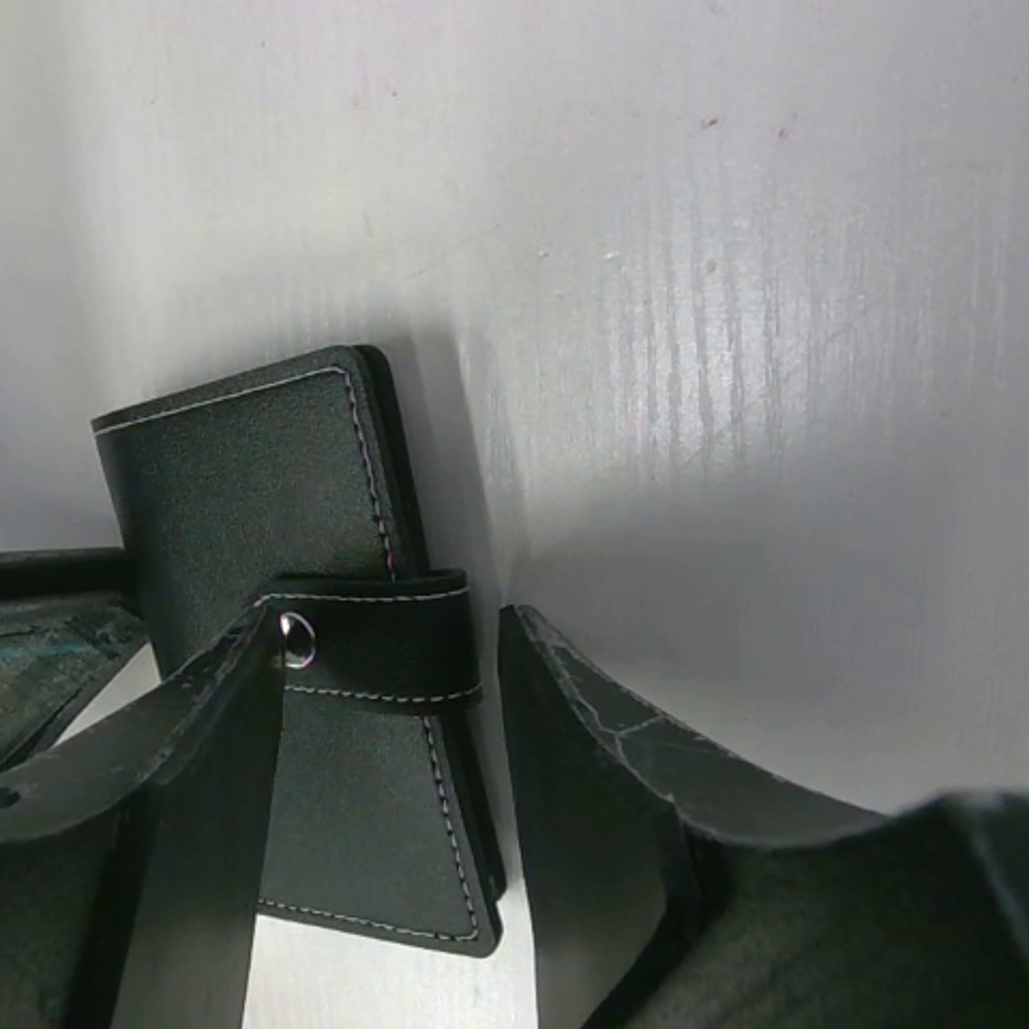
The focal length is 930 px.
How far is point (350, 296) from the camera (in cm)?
15.9
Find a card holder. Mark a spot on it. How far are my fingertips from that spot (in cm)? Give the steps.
Where the fingertips would meet: at (388, 622), depth ≈ 15.0 cm
Card holder: at (260, 483), depth ≈ 16.5 cm
Ahead = object depth - fingertip depth = 16.5 - 15.0 = 1.5 cm
Right of the fingertips ≈ -2.3 cm
Down from the fingertips ≈ -2.3 cm
Total distance = √(ahead² + right² + down²) = √(1.5² + (-2.3)² + (-2.3)²) = 3.6 cm
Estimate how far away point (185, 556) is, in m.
0.183
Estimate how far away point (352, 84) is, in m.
0.149
